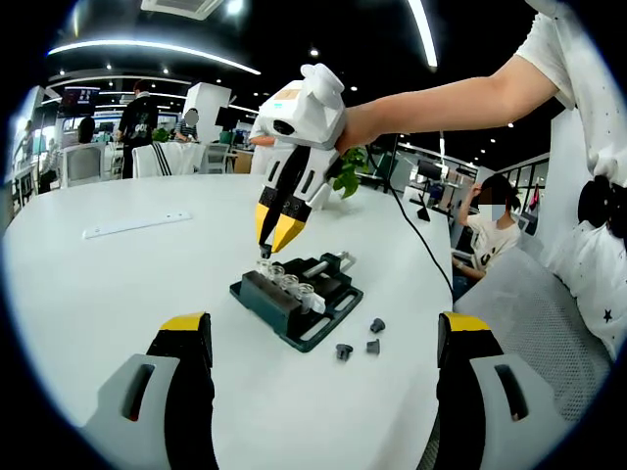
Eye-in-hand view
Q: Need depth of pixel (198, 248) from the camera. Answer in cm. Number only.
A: 32.8
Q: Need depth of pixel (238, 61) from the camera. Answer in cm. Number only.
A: 305.0
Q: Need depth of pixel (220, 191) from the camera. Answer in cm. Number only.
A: 72.9
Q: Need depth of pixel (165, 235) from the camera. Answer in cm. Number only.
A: 33.1
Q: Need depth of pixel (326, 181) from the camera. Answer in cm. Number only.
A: 21.4
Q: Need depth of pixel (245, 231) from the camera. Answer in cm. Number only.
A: 44.1
